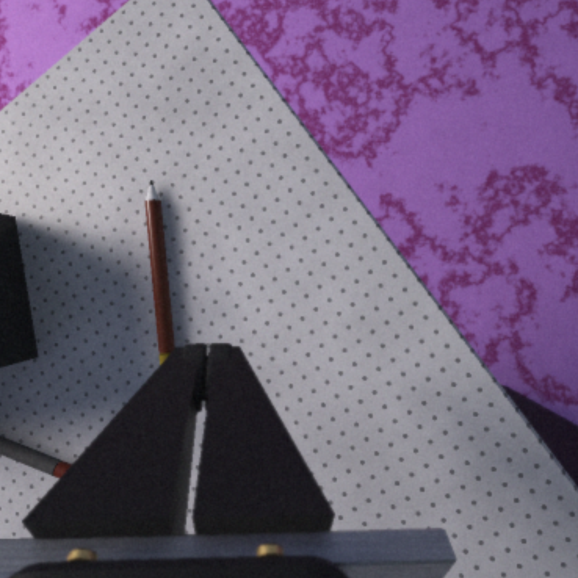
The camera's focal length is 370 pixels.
Order point 320,216 and point 531,256 by distance to the camera: which is closest?
1) point 320,216
2) point 531,256
1

Distance of point 33,237 from the lens?
1) 0.306 metres
2) 0.206 metres
3) 0.093 metres
4) 0.138 metres
2

distance from camera to point 229,299?
1) 0.028 metres
2) 0.054 metres
3) 0.104 metres
4) 0.198 metres
4

Length of the straight line joining point 229,299 and the pen at 158,274?
1) 0.040 metres
2) 0.008 metres
3) 0.014 metres
4) 0.024 metres
1

depth from camera for the pen at 158,274
1) 0.388 metres
2) 0.273 metres
3) 0.135 metres
4) 0.192 metres
4

